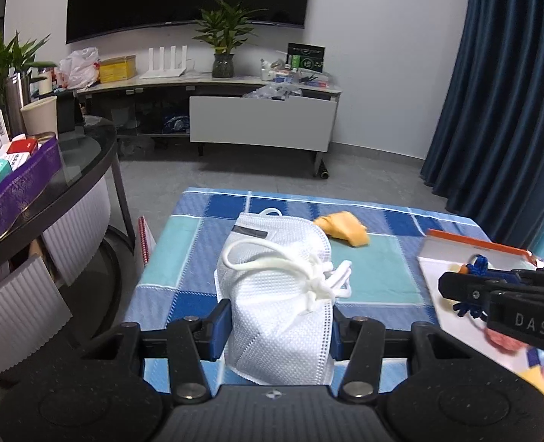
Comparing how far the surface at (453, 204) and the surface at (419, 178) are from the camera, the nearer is the surface at (453, 204).
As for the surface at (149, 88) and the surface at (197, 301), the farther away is the surface at (149, 88).
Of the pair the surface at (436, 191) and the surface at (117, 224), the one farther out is the surface at (436, 191).
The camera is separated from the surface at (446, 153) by 1.34 m.
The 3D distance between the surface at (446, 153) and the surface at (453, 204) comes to 0.32 m.
